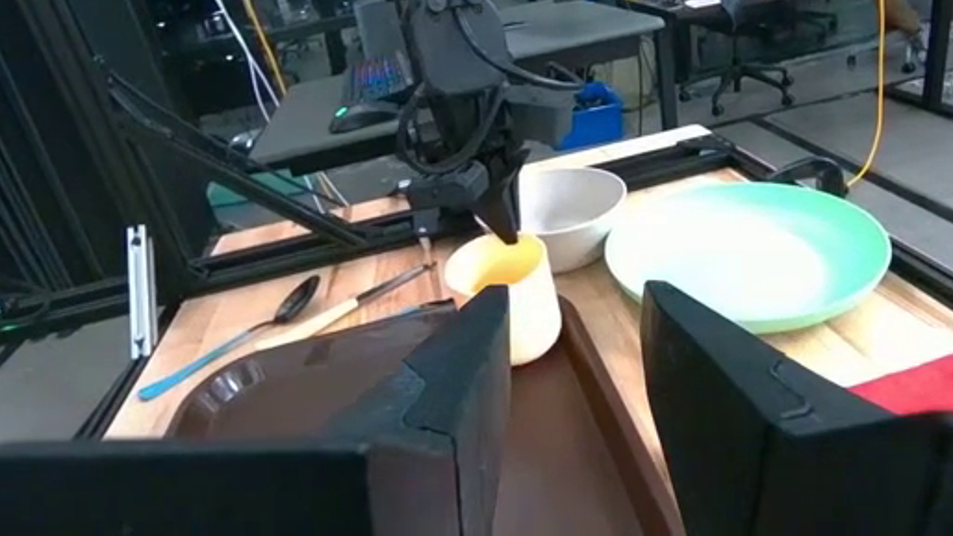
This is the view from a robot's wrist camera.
Prompt: If I flick the red napkin @ <952, 384> sideways toward whichever left-or-right border of the image is closest, does it go right or left?
Response: right

Prompt: Within the frame, could more equal-width items be lined up side by side to the left of the red napkin @ <952, 384> than to its right?
Response: yes

